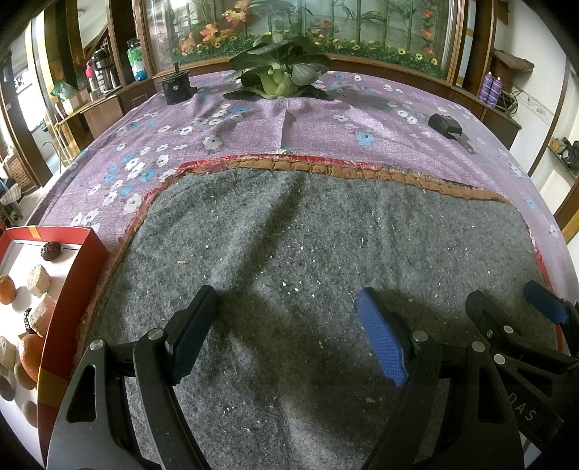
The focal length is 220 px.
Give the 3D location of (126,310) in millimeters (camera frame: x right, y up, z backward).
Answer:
(-101, -47, -108)

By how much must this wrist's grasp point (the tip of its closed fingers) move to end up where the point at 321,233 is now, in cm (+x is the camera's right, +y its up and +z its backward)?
(2.3, 3.6, -1.3)

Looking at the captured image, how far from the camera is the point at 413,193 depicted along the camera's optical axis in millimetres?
165

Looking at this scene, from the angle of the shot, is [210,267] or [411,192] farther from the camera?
[411,192]

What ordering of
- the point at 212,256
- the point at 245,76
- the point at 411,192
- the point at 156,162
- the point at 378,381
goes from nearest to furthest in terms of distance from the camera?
the point at 378,381 < the point at 212,256 < the point at 411,192 < the point at 156,162 < the point at 245,76

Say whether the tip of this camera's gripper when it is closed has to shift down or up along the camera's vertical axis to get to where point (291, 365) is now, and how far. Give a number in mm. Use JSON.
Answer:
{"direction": "down", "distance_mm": 28}

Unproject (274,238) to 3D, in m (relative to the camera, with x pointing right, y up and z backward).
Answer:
(-0.007, -0.001, -0.140)

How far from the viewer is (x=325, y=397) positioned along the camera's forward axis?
0.08m

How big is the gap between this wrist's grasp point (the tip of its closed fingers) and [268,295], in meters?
0.02

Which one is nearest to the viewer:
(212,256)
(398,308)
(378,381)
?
(378,381)

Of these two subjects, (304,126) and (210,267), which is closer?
(210,267)

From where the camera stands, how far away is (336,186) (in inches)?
6.58

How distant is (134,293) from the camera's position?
11.5 cm

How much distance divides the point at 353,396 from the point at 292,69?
1.167ft

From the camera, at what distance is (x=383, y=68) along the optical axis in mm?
860

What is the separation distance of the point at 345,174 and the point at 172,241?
14.2 centimetres

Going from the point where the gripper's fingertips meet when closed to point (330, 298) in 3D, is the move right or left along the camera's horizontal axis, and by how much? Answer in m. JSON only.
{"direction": "right", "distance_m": 0.024}

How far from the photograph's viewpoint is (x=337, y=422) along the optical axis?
0.07 m

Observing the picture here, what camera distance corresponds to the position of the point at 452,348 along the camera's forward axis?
0.202 ft

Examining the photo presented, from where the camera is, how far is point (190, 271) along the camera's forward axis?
0.13 meters

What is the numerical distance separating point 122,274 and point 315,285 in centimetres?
12.9

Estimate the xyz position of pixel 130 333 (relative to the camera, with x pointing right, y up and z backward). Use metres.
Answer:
(-0.093, -0.058, -0.100)

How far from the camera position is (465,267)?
0.409 feet

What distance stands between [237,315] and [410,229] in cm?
12.9

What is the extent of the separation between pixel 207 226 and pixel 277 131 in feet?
0.49

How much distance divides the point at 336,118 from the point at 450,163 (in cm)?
16.0

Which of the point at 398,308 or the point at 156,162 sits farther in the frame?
the point at 156,162
